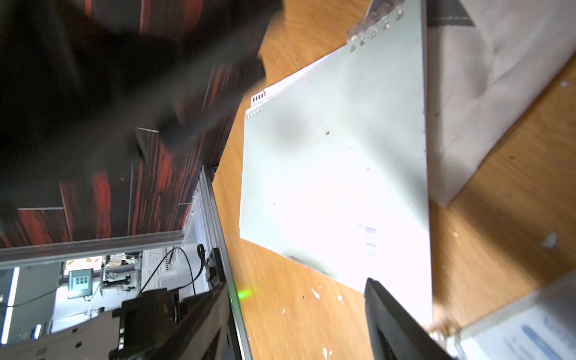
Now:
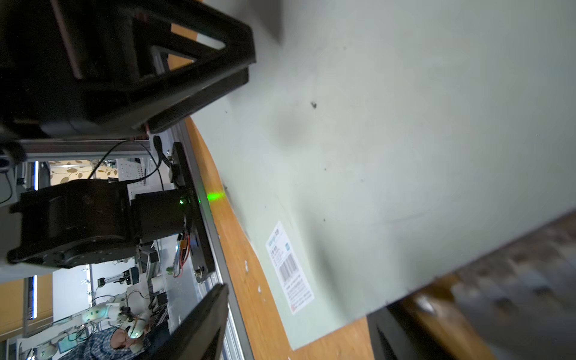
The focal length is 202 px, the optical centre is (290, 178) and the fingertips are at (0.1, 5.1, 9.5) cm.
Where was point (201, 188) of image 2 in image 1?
[233, 287]
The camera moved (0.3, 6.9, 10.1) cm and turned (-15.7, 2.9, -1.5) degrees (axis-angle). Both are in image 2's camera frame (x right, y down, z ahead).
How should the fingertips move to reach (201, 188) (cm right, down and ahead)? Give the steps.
Same point in image 1: (233, 287)
Lens distortion: small, but non-square pixels can throw off triangulation
Depth ≈ 28.7 cm
Right of the camera = (x - centre x) * depth / focal length = (201 - 290) * 28.7 / 202 = -12.6 cm
Down from the camera = (y - centre y) * depth / focal length = (188 - 178) * 28.7 / 202 = 1.4 cm
Offset = (right, down, depth) - fingertips = (-12.6, 1.4, 28.7) - (0.1, 5.1, 9.5) = (-12.7, -3.7, 19.2) cm
Would closing now pinch that exact spot? no
